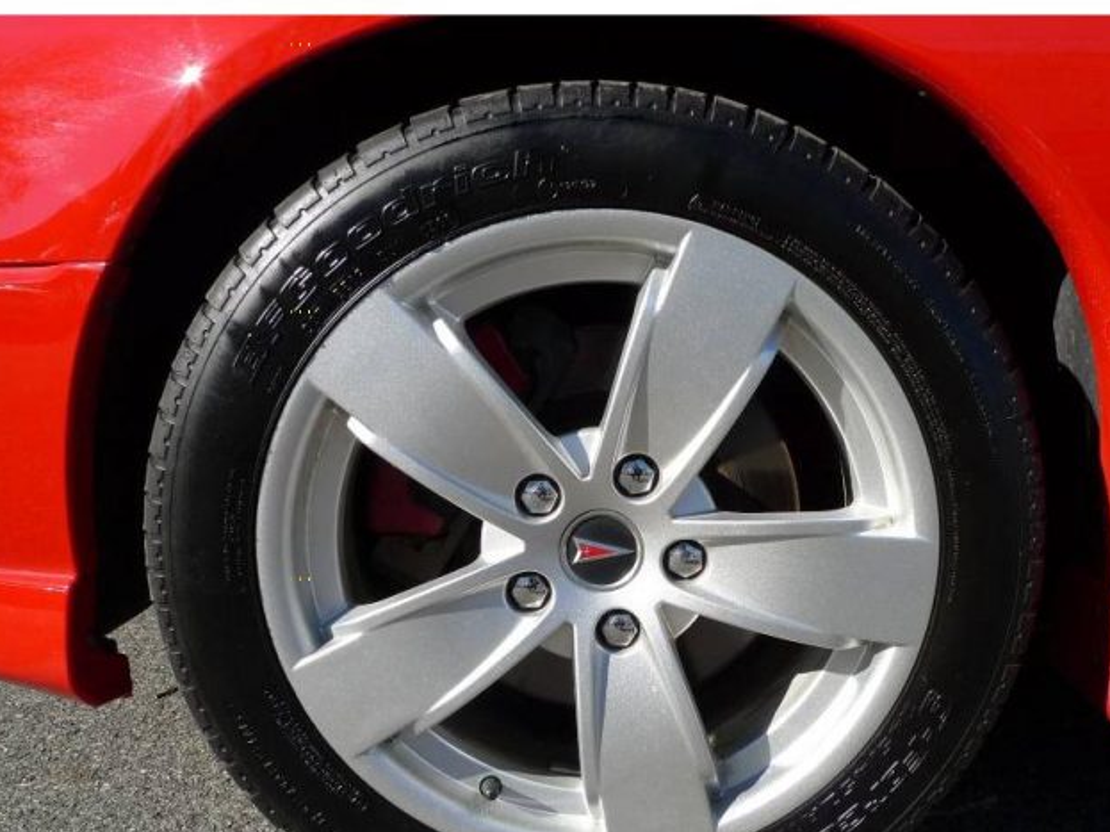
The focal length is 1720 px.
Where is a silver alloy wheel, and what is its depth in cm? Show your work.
Pixel: (481, 473)
Edge pixels: (257, 537), (936, 547)
Apparent span = sqrt((936 - 257)^2 + (547 - 537)^2) = 679 px
Physical span: about 48.9 cm
Depth = focal length * physical span / apparent span = 1720 * 48.9 / 679 = 123.9 cm
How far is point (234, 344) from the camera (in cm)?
120.5
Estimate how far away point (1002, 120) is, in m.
1.172
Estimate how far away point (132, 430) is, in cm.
131.7
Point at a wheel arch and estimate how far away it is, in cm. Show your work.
Pixel: (553, 47)
Edge pixels: (118, 246), (1059, 196)
Apparent span = sqrt((1059 - 118)^2 + (246 - 196)^2) = 942 px
Physical span: about 70.4 cm
Depth = focal length * physical span / apparent span = 1720 * 70.4 / 942 = 128.5 cm
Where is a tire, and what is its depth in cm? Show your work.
Pixel: (644, 189)
Edge pixels: (152, 496), (1036, 510)
Apparent span = sqrt((1036 - 152)^2 + (510 - 496)^2) = 884 px
Physical span: about 63.0 cm
Depth = focal length * physical span / apparent span = 1720 * 63.0 / 884 = 122.6 cm
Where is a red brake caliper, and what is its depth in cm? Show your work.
Pixel: (399, 489)
Edge pixels: (375, 535), (506, 342)
Apparent span = sqrt((506 - 375)^2 + (535 - 342)^2) = 233 px
Physical span: about 17.8 cm
Depth = focal length * physical span / apparent span = 1720 * 17.8 / 233 = 131.4 cm
